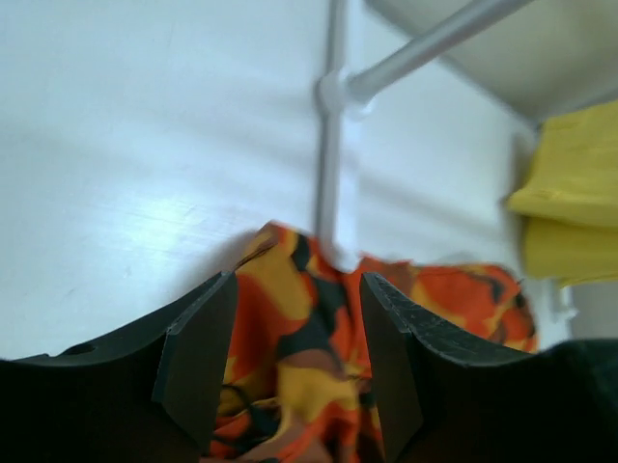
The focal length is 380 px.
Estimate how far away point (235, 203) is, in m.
0.307
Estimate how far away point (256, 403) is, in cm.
23.4
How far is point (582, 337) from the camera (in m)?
0.741
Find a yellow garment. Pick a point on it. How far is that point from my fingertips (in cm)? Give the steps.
Where the fingertips would meet: pixel (296, 278), depth: about 14.9 cm
Yellow garment: pixel (567, 198), depth: about 53.7 cm
Ahead = object depth - fingertip depth = 53.7 - 14.9 = 38.8 cm
Right of the fingertips: about 37.3 cm
Down from the fingertips: about -7.2 cm
Straight-line distance = sqrt(ahead^2 + right^2 + down^2) = sqrt(38.8^2 + 37.3^2 + (-7.2)^2) = 54.3 cm
